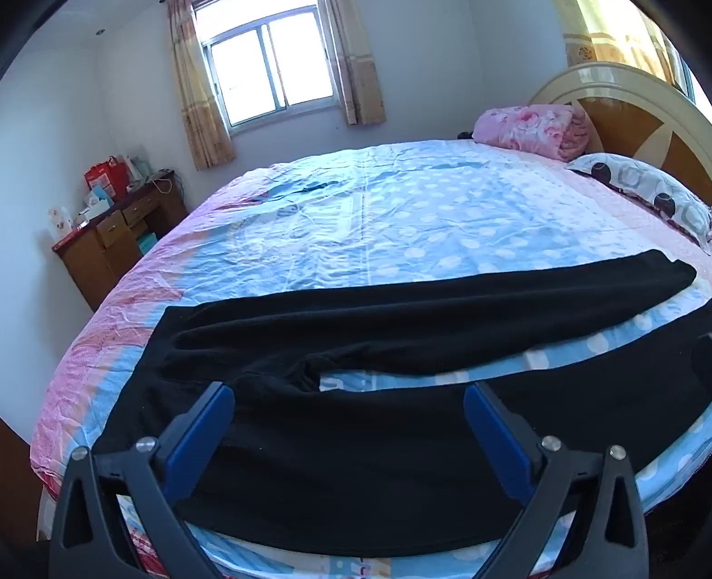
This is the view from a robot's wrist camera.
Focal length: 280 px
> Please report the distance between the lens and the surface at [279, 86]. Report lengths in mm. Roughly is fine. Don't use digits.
one thousand seven hundred eighty-seven millimetres
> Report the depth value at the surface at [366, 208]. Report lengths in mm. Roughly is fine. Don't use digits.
five hundred seventy-seven millimetres
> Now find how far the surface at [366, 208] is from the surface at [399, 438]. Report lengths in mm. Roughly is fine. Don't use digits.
four hundred eighty-four millimetres
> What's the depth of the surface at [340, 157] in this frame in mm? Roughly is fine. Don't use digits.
one thousand one hundred seventy-four millimetres
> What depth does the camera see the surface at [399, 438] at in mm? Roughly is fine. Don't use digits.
one hundred eighty-five millimetres
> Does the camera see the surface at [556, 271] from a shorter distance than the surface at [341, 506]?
nope
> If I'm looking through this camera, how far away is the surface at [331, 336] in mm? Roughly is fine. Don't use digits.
two hundred eighty millimetres
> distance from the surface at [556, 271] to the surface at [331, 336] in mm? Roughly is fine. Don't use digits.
three hundred six millimetres
